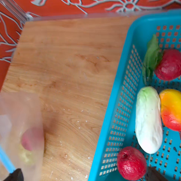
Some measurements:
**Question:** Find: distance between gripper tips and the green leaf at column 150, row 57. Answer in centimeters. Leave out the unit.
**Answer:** 25.3

